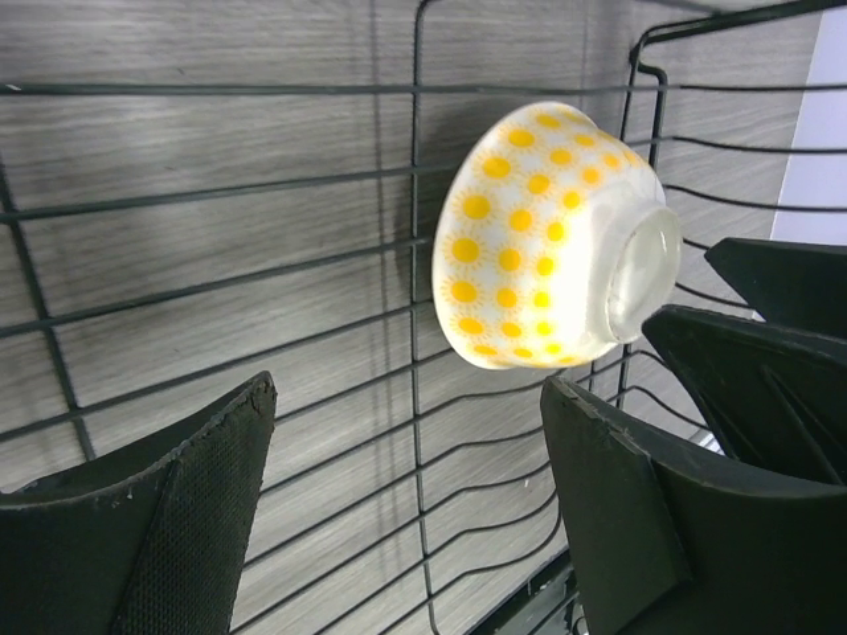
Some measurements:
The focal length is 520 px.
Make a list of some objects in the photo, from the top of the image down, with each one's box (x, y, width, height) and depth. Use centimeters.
1. black wire dish rack: [0, 0, 847, 635], 41.3 cm
2. white yellow dotted bowl: [433, 102, 249, 267], 18.0 cm

